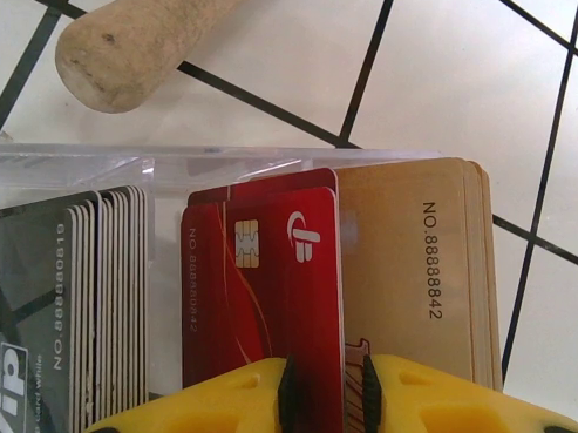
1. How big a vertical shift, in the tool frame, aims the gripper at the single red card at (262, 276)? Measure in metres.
up: 0.017 metres
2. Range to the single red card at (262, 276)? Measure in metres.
0.097 metres
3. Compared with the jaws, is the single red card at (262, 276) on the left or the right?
left
